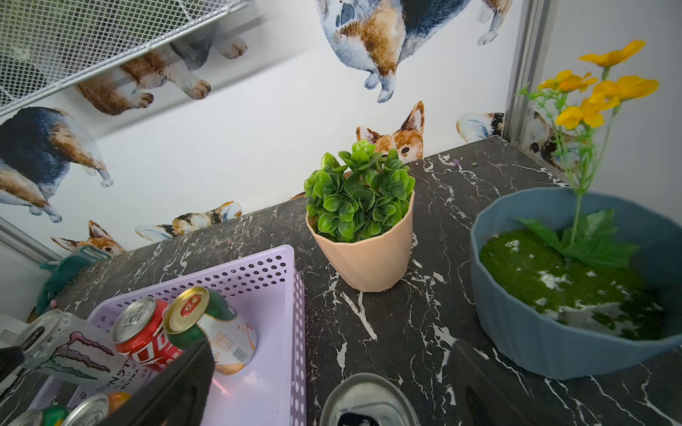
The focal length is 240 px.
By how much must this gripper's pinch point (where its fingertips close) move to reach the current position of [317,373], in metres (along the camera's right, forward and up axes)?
(-0.017, 0.200, -0.131)

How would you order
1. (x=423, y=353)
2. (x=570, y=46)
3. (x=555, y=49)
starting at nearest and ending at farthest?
1. (x=423, y=353)
2. (x=570, y=46)
3. (x=555, y=49)

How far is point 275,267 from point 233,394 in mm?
157

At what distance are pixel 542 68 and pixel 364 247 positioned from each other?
471mm

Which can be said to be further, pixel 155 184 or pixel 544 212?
pixel 155 184

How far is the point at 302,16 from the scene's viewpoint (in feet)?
1.304

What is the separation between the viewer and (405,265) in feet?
1.064

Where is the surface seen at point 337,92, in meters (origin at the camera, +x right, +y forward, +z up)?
(0.013, 0.469, 0.226)

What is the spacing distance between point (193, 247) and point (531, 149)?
0.783m

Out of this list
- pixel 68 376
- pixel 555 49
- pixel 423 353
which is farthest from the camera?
pixel 555 49

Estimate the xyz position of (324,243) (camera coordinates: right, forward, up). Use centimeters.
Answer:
(-0.8, 27.9, -3.0)

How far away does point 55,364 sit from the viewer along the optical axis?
285 millimetres

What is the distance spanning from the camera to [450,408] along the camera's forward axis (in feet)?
0.774

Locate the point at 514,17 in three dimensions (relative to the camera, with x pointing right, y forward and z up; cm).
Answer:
(31.5, 40.8, 31.6)

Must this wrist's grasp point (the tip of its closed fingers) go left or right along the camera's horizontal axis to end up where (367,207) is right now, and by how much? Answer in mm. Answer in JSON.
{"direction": "right", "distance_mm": 41}

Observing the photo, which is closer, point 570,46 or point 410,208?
point 410,208

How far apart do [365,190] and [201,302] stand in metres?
0.224

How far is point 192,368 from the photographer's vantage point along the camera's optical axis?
79mm

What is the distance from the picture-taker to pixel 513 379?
0.235m

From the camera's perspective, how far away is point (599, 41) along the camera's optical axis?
1.098 ft

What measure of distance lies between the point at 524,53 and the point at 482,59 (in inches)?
2.53

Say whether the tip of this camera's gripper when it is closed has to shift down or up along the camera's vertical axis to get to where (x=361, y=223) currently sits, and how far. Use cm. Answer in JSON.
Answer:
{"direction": "up", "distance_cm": 4.2}

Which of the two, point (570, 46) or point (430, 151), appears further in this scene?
point (430, 151)

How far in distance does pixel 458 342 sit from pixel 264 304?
0.345 meters

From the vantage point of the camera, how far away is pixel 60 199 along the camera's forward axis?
0.582m

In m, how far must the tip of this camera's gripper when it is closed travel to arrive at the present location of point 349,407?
0.071

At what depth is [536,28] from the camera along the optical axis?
399 mm
